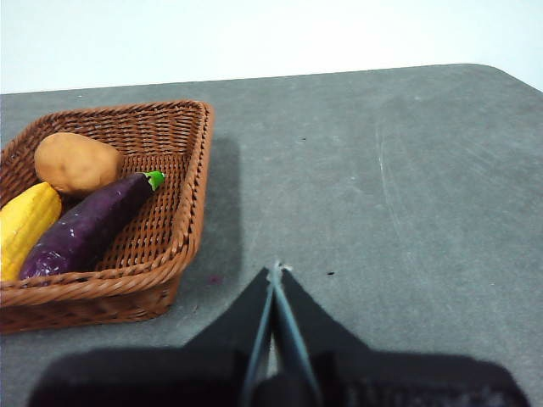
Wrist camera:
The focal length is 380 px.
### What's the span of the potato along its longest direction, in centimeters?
7.6

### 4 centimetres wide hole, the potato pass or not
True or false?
False

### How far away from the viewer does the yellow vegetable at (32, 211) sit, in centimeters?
29.6

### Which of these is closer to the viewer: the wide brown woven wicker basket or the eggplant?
eggplant

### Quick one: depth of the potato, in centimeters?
32.9

